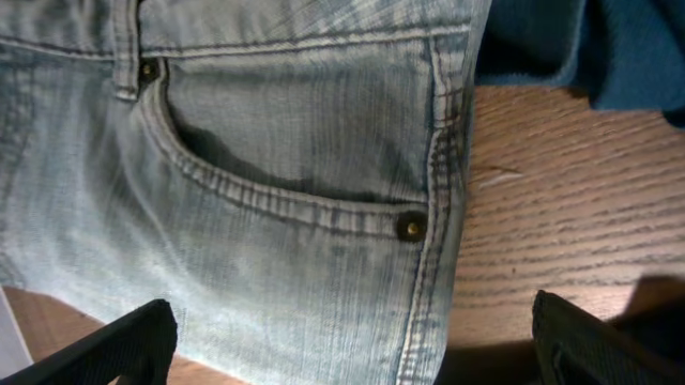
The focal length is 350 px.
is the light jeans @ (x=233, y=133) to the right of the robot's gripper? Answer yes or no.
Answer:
No.
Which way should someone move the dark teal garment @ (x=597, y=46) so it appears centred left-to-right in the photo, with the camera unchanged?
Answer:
Left.
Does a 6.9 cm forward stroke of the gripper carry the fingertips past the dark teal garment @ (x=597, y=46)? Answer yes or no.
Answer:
Yes.
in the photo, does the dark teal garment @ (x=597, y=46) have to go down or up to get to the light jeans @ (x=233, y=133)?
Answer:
Down.
